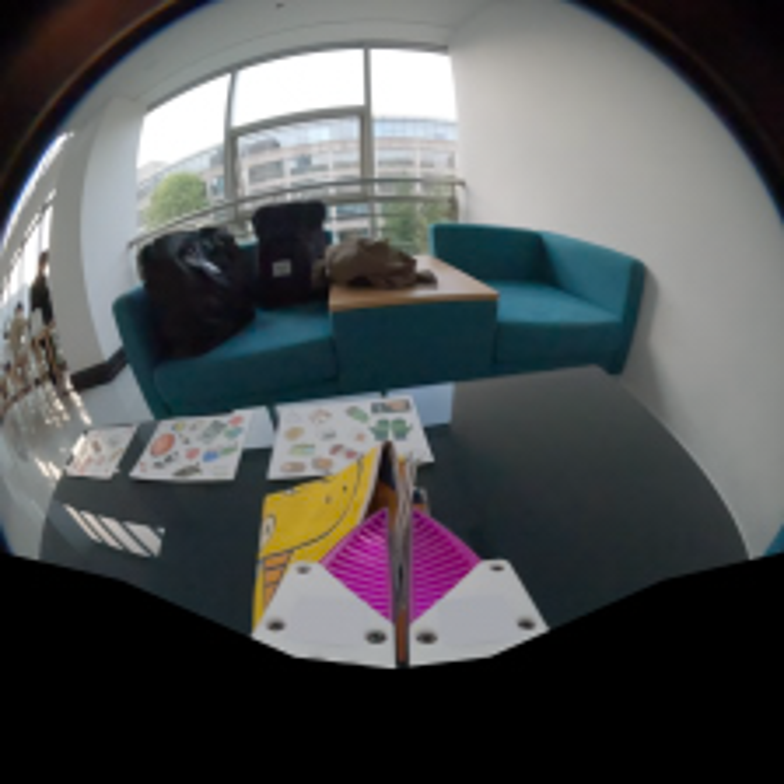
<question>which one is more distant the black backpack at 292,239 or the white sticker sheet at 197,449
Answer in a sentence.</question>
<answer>Of the black backpack at 292,239 and the white sticker sheet at 197,449, the more remote from the camera is the black backpack.</answer>
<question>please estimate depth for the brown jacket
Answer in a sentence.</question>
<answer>The depth of the brown jacket is 30.7 inches.</answer>
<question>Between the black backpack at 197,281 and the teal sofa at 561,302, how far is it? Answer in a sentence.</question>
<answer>The teal sofa at 561,302 and the black backpack at 197,281 are 49.0 inches apart.</answer>
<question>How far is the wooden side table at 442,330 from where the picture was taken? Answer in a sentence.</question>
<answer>Along the camera's viewing axis, the wooden side table at 442,330 is 31.6 inches out.</answer>
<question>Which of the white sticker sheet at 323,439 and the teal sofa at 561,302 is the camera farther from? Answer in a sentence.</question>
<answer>Of the white sticker sheet at 323,439 and the teal sofa at 561,302, the more distant from the viewpoint is the teal sofa.</answer>
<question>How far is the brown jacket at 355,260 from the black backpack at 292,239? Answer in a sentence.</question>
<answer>The distance separating the brown jacket at 355,260 and the black backpack at 292,239 is roughly 16.4 inches.</answer>
